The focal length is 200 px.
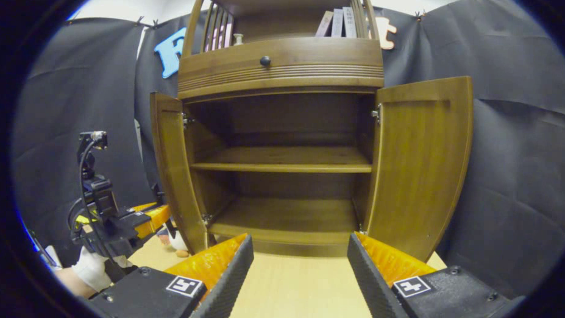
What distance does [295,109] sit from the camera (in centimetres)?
80.1

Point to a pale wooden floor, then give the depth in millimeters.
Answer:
(298, 303), 392 millimeters

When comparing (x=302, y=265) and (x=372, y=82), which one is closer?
(x=372, y=82)

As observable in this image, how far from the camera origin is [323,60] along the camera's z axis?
0.404 meters

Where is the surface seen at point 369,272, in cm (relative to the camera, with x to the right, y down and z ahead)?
(4.9, 7.6, 8.7)

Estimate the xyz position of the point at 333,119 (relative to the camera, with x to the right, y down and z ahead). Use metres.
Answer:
(0.215, -0.193, 0.785)

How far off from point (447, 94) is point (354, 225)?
1.987 ft

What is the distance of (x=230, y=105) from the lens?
825mm

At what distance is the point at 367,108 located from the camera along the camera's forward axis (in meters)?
0.522

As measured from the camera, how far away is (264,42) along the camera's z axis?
41.7 cm

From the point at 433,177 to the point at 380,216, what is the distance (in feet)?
0.788

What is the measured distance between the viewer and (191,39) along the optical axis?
0.472 meters

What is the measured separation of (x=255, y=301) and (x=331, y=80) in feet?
2.281

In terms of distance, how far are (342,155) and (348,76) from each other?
290mm

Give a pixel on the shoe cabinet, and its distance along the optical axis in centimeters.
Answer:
(280, 121), 82.4 centimeters

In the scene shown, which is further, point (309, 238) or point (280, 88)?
point (309, 238)

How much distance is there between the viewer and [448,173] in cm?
17.5

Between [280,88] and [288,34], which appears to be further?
[288,34]

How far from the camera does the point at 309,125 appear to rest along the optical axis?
2.663ft
